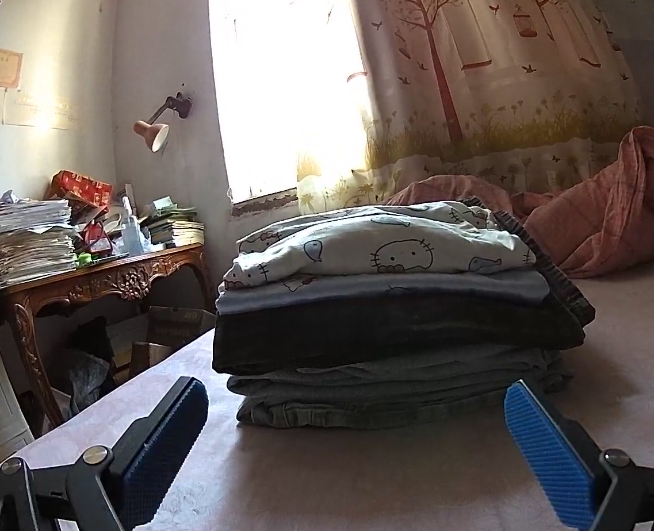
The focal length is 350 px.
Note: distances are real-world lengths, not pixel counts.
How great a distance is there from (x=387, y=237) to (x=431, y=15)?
4.294ft

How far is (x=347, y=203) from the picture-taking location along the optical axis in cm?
125.5

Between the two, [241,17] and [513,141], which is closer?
[513,141]

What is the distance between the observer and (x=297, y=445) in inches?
11.14

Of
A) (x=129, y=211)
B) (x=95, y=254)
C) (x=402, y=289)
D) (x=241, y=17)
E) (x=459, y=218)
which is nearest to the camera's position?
(x=402, y=289)

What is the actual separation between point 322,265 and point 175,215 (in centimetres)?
121.4

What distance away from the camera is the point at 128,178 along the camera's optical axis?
1516 mm

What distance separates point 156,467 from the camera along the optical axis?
0.237 feet

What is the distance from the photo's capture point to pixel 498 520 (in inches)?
5.82

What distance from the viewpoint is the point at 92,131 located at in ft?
4.474

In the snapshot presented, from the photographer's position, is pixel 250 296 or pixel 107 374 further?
pixel 107 374

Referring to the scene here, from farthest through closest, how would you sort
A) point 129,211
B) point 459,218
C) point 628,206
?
1. point 129,211
2. point 628,206
3. point 459,218

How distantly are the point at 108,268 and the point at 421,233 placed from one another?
3.136 ft

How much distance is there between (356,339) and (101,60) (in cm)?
201.5

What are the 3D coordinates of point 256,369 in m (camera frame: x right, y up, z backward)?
(-0.062, -0.090, -0.295)

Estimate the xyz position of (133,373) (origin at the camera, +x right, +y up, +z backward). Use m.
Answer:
(-0.656, -0.353, -1.021)

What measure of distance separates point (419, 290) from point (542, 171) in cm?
105.9

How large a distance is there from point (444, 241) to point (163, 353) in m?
0.984

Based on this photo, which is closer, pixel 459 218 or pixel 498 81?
pixel 459 218

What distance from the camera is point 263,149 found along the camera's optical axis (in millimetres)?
1347

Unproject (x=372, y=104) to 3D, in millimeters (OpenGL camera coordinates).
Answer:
(146, 547, -1101)

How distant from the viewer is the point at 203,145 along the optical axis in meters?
1.400

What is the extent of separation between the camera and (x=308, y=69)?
3.895 feet
